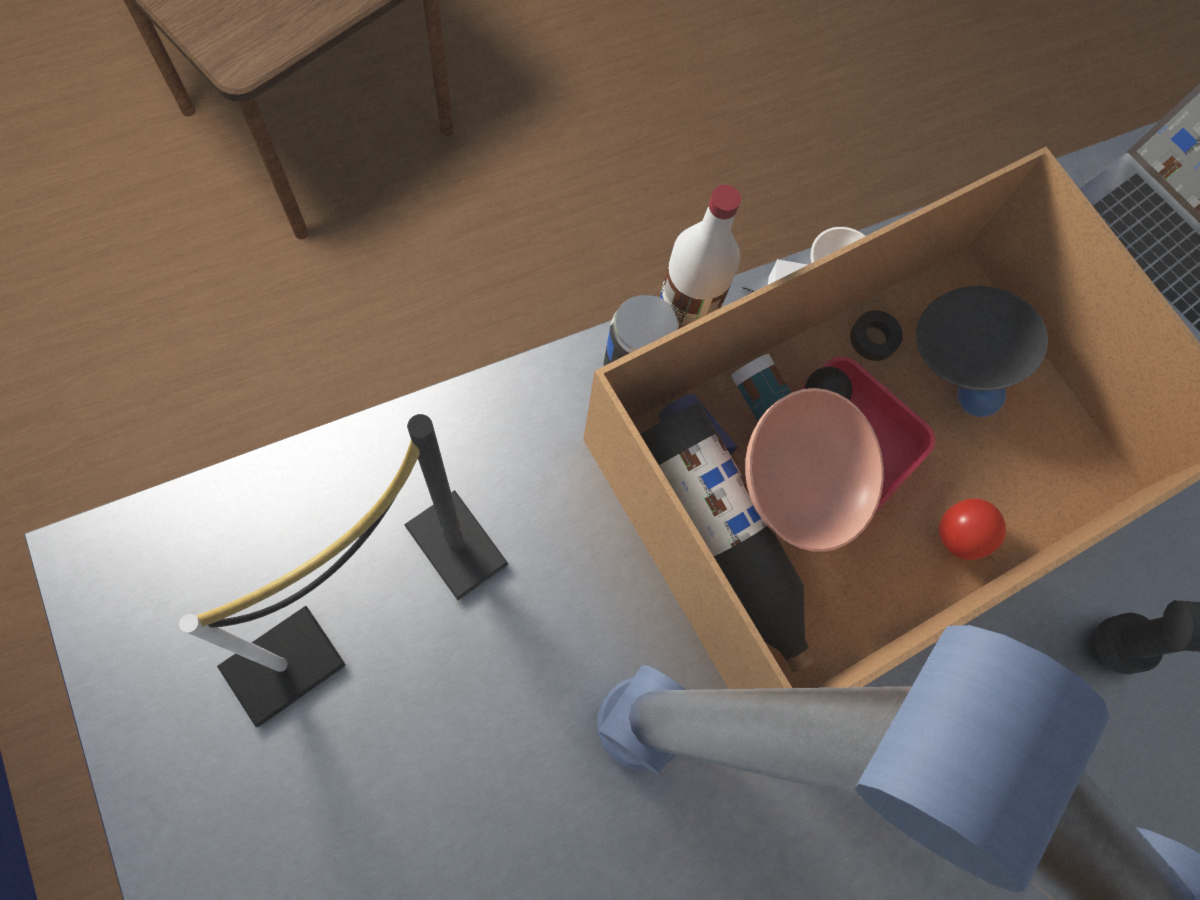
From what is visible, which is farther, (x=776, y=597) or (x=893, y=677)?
(x=893, y=677)

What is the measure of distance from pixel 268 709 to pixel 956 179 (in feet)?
5.865

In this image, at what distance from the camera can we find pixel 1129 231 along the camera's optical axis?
1367mm

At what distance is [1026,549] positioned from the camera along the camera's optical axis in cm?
122.4

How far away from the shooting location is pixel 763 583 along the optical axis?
1.065 m

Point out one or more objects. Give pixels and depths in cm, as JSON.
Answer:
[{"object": "bottle", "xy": [704, 260], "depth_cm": 107.8}]

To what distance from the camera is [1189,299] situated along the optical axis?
1339mm

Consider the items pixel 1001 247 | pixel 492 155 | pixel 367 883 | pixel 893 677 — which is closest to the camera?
pixel 367 883

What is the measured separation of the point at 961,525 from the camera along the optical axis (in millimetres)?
1159

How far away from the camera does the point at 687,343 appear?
3.546 feet

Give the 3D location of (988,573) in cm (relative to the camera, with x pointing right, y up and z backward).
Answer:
(47.3, -15.0, -121.1)

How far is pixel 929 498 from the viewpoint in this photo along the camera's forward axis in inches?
48.64

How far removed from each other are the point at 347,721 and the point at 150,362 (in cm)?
108.9

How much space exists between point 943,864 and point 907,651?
1.046ft

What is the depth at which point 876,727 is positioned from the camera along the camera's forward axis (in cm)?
47.3

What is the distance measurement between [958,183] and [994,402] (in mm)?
1103

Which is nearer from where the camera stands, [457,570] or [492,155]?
[457,570]

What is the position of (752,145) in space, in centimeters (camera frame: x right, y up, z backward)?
(33.0, 65.8, -215.1)
